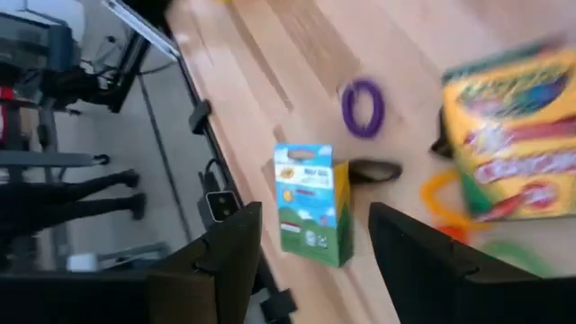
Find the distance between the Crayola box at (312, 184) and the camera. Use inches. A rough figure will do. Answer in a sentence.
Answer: It's roughly 10 in from the lens.
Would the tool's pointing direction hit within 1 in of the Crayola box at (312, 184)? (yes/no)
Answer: no
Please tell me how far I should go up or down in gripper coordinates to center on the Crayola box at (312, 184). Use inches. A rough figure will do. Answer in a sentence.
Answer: You'd move 2 in down.
